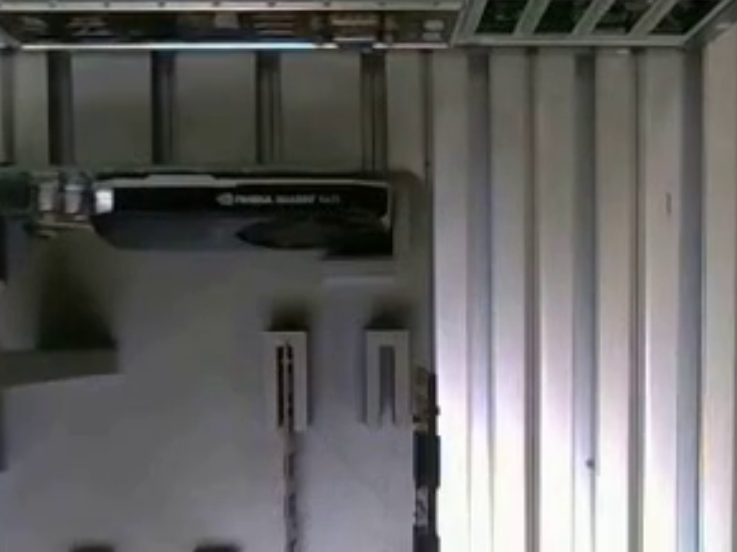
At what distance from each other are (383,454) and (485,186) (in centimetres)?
10.7

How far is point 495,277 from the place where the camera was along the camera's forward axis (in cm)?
38.0

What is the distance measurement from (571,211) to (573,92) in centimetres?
4.4

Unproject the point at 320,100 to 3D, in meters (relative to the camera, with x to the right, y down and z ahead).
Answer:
(-0.018, -0.064, 0.382)

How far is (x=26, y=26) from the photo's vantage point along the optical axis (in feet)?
1.16

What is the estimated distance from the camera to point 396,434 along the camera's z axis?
371 mm

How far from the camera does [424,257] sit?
0.38 metres

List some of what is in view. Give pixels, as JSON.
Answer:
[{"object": "ram", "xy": [424, 522]}]

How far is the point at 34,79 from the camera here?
38.2 centimetres

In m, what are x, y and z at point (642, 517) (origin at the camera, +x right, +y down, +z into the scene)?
(0.105, 0.093, 0.377)

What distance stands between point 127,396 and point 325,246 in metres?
0.10

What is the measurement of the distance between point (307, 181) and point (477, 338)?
10.8 cm

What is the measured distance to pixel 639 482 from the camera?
14.88 inches

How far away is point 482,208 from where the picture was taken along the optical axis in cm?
38.1

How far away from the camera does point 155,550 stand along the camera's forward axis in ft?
1.21
